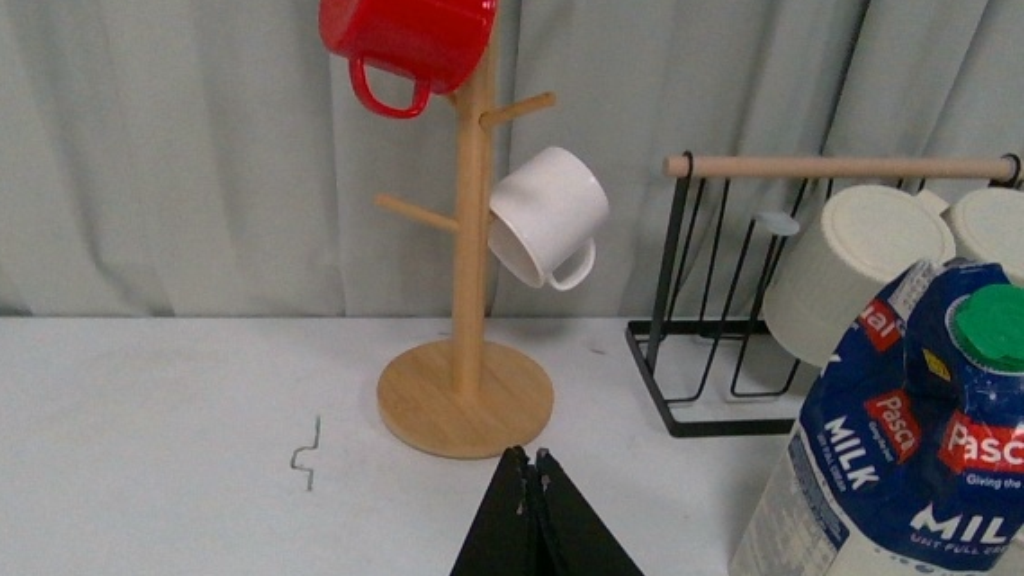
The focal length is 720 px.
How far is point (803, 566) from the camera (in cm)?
31.2
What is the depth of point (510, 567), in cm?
7.5
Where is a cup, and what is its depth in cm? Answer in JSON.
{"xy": [549, 206], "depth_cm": 44.2}
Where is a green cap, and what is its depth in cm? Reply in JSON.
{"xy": [990, 319], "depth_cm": 24.2}
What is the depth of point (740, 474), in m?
0.466
